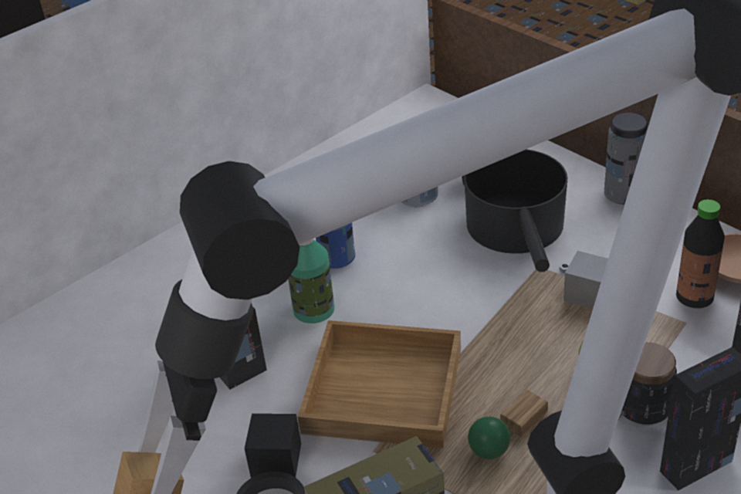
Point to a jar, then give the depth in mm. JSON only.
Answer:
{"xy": [623, 154], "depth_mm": 1784}

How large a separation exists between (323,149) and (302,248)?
1.586ft

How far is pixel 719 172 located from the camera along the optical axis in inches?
71.20

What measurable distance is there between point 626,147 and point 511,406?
20.89 inches

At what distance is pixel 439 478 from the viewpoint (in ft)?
4.337

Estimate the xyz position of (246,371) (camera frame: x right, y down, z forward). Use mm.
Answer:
(-182, 183, 1582)

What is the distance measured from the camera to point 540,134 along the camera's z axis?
893mm

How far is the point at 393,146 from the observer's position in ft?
2.852

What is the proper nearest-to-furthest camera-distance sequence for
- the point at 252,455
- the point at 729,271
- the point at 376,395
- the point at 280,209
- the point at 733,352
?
the point at 280,209 < the point at 733,352 < the point at 252,455 < the point at 376,395 < the point at 729,271

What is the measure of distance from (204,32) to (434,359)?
2.149 ft

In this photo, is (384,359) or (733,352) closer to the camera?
(733,352)

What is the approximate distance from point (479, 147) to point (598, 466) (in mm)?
469

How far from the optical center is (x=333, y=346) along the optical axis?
1.630m

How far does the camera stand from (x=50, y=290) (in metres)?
1.771

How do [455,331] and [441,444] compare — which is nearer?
[441,444]

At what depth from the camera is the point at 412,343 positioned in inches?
63.52

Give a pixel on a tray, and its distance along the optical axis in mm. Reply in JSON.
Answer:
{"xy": [381, 384], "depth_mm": 1562}

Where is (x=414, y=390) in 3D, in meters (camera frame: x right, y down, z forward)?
(0.063, 0.206, 1.548)

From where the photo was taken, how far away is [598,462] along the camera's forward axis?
118.0 cm
